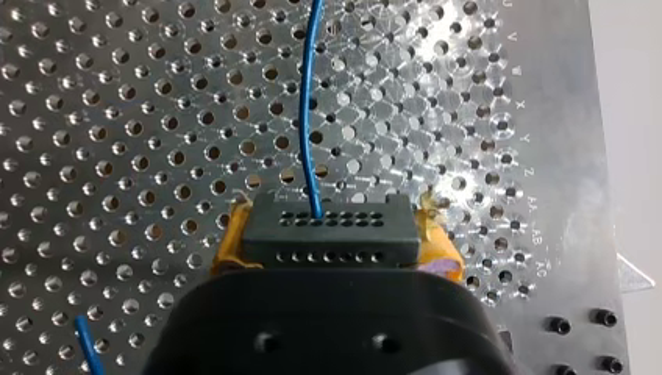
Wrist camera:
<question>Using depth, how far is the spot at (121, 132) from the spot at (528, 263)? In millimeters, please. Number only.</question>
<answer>261</answer>
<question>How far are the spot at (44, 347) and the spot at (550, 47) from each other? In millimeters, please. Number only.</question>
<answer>349</answer>
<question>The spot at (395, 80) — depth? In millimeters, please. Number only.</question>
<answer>284</answer>
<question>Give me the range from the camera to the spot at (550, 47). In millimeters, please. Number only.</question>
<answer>290</answer>
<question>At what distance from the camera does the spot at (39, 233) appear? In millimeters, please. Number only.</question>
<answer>268</answer>
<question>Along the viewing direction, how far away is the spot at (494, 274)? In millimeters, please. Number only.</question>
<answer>299</answer>
